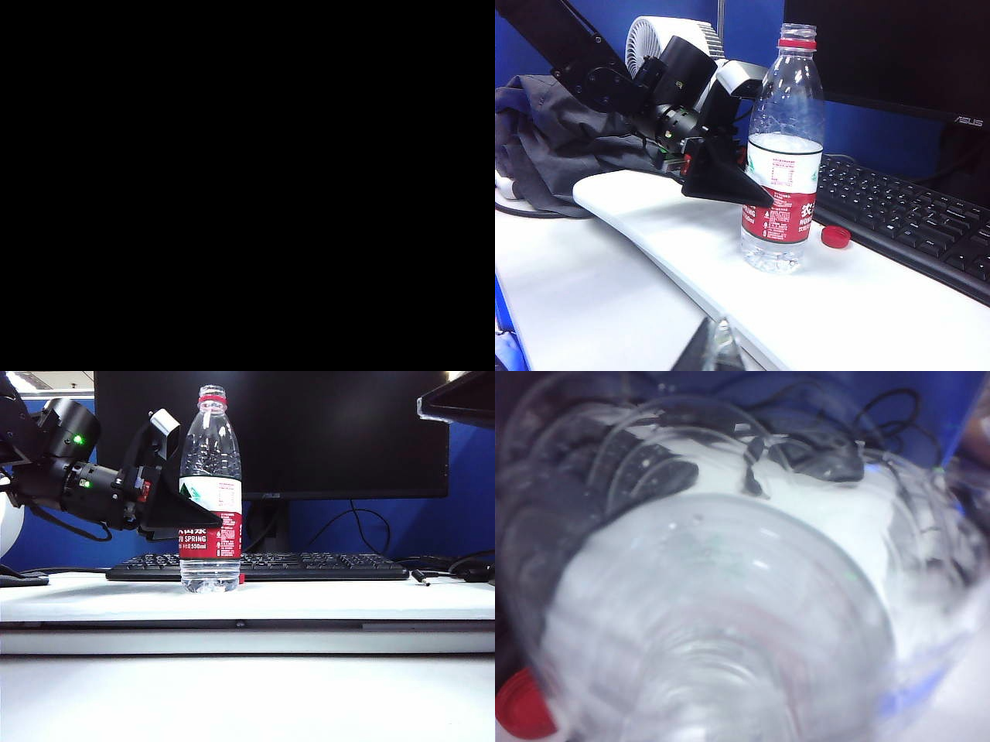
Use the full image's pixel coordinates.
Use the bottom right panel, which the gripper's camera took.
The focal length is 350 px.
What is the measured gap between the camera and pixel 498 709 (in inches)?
5.81

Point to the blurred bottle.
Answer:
[726,625]

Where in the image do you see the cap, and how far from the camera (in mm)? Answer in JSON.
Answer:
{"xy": [522, 714], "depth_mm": 149}

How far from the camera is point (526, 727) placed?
0.147m
